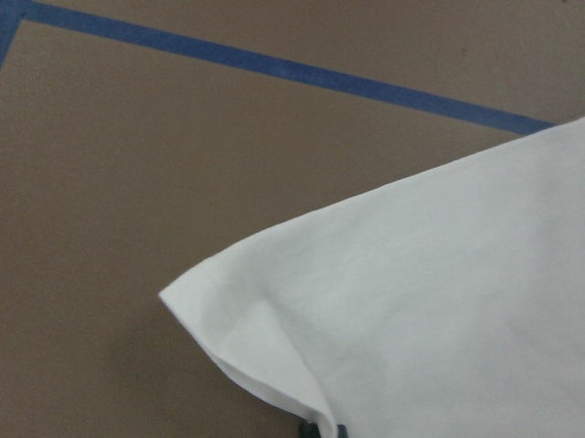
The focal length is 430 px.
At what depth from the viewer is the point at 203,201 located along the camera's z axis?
174 mm

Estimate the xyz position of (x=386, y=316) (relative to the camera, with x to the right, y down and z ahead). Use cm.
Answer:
(3.7, 3.8, 17.0)

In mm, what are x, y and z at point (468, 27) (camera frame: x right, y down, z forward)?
(87, -97, 211)

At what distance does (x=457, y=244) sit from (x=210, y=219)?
0.347ft

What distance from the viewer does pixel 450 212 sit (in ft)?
0.613

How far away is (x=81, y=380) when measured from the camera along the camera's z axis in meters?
0.154

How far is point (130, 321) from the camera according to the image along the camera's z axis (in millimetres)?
160

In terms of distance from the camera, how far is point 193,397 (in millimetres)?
157

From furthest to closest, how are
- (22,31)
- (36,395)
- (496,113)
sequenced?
(496,113)
(22,31)
(36,395)

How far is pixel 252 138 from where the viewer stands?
0.183 m

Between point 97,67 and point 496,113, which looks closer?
point 97,67

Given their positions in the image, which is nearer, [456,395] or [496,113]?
[456,395]

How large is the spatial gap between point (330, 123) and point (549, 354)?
13.6cm

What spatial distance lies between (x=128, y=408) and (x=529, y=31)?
25.2 cm

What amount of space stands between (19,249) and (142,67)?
90mm

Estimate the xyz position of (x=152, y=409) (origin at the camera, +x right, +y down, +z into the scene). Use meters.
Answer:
(-0.051, 0.069, 0.155)

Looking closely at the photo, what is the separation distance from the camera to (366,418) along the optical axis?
16.2cm

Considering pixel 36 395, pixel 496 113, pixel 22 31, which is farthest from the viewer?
pixel 496 113

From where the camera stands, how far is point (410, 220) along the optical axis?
7.23 inches

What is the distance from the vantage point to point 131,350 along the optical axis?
15.8 centimetres

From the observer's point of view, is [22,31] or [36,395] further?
[22,31]

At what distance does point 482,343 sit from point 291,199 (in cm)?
9.9

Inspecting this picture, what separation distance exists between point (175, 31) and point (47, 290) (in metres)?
0.122
